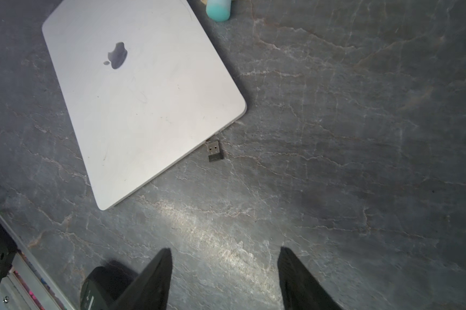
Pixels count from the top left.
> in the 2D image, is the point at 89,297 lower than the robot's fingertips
Yes
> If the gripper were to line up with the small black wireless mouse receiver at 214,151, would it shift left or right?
Left
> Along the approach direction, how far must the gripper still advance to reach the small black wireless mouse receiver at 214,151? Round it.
0.11 m
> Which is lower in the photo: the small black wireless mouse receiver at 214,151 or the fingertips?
The fingertips
